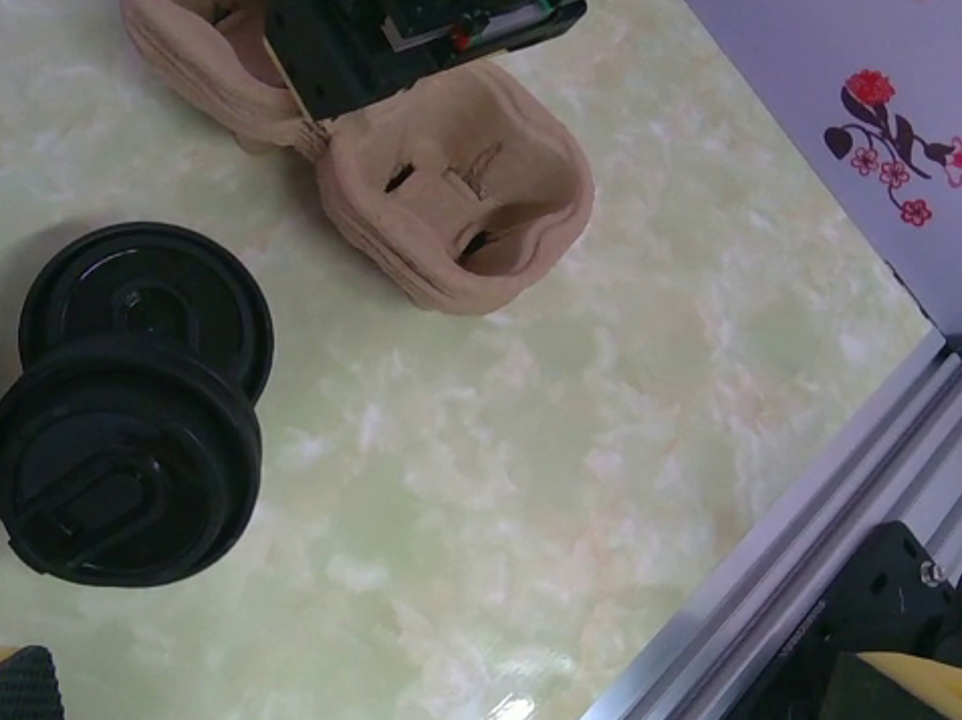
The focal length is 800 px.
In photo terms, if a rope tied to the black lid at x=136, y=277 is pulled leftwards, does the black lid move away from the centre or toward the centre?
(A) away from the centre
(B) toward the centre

A

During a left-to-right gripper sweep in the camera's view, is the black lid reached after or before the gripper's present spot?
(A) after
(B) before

B

